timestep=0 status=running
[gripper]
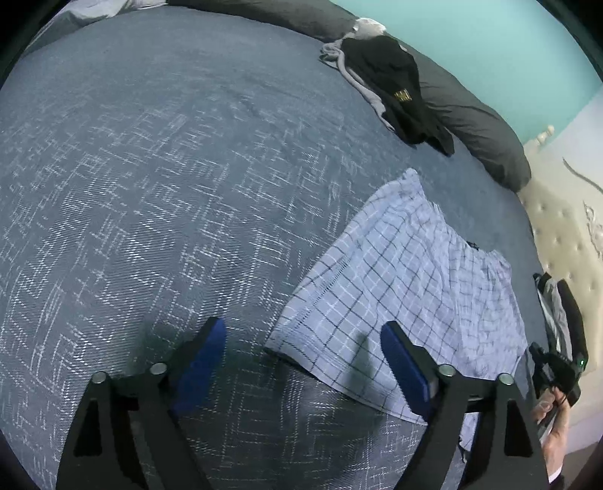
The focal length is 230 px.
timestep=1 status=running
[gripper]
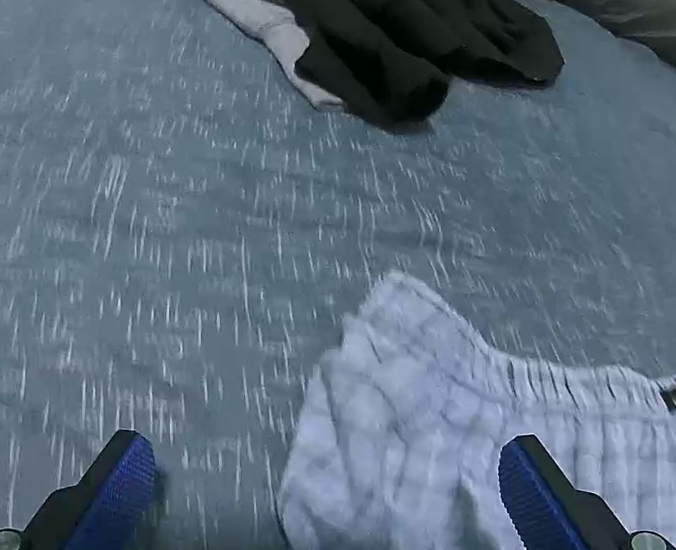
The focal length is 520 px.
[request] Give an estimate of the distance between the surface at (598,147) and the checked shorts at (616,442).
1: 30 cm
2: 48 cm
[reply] 1
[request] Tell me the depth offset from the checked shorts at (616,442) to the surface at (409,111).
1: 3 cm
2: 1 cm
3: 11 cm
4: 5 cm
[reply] 3
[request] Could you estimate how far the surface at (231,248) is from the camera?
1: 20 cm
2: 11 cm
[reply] 1
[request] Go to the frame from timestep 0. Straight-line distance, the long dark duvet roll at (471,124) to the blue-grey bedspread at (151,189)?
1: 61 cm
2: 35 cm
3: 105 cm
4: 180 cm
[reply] 3
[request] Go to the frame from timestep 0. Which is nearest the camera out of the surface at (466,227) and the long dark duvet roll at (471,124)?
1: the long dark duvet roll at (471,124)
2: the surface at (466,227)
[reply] 2
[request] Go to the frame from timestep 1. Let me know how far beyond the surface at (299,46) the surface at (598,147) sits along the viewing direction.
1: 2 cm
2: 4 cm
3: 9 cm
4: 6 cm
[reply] 3
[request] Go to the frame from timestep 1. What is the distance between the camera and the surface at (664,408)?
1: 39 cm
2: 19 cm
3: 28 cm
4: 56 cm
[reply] 2
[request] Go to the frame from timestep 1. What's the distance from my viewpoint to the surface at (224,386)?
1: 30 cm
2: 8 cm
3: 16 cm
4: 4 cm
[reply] 3
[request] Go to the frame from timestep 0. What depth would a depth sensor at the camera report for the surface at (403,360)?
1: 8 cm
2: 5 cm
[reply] 1
